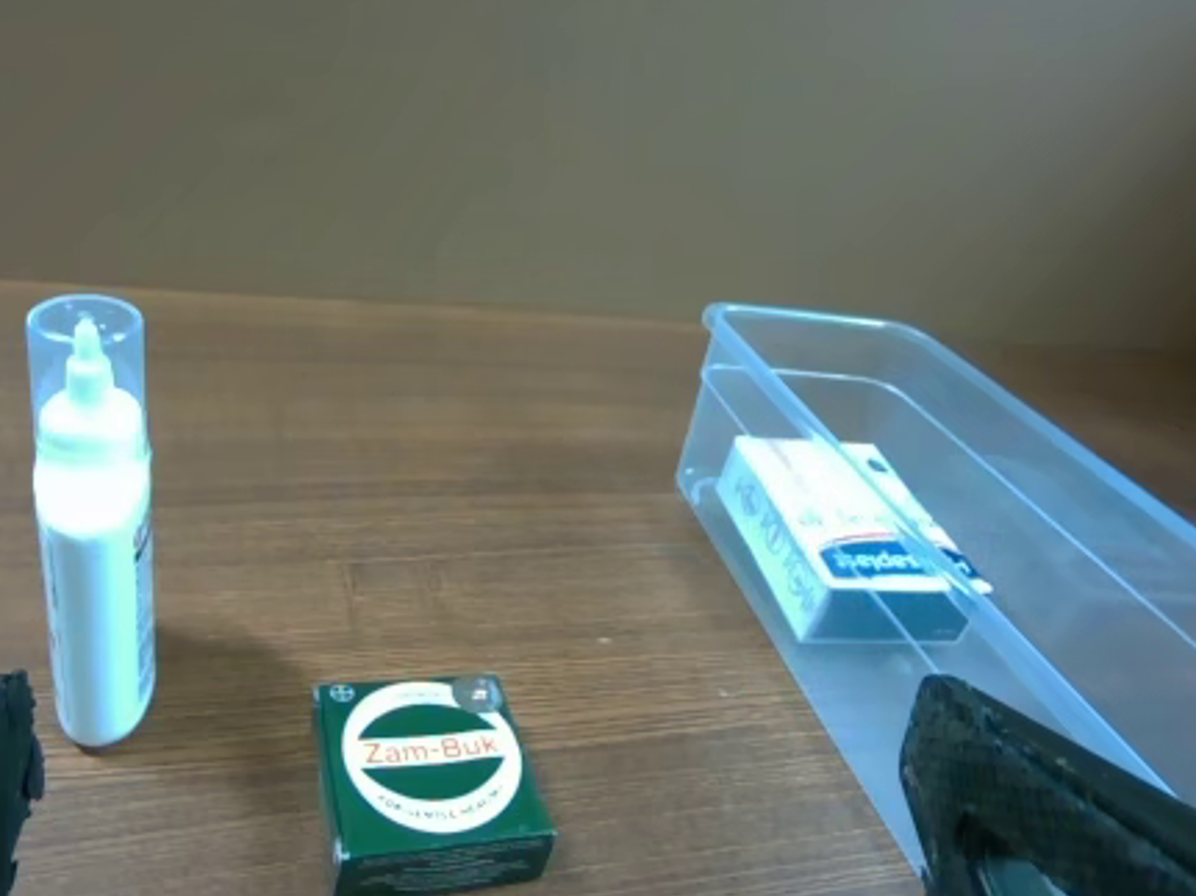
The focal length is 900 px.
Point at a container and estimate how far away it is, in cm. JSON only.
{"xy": [1136, 639], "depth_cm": 35.1}
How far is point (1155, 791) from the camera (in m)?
0.068
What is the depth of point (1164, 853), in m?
0.061
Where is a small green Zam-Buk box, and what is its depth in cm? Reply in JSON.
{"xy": [439, 828], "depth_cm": 25.6}
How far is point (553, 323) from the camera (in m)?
0.650
